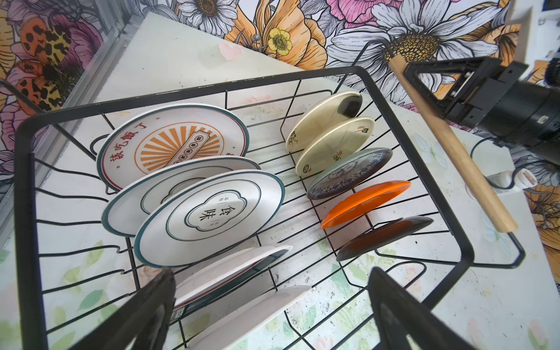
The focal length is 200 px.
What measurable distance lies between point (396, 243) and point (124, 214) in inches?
18.42

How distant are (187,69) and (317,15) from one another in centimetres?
28.9

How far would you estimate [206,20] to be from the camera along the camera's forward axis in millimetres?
442

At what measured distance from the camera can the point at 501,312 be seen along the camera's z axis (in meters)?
0.42

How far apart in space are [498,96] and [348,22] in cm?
30.3

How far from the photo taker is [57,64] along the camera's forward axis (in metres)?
0.34

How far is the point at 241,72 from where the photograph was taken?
0.45 m

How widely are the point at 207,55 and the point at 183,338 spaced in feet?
1.60

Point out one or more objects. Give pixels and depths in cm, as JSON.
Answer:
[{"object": "orange plate", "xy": [367, 201], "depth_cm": 28.0}]

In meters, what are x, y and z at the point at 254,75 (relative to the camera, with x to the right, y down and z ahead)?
(-0.042, -0.202, 0.458)

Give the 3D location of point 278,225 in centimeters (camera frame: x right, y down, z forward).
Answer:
(1.0, 9.6, 35.5)

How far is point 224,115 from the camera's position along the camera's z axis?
239mm

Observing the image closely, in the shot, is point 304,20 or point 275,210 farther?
point 304,20

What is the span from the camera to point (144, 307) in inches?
2.68

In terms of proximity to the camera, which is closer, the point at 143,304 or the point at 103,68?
the point at 143,304

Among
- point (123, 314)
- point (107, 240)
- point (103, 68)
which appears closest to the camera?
point (123, 314)

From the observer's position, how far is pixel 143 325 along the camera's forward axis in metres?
0.07

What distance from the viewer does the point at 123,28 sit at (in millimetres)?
437
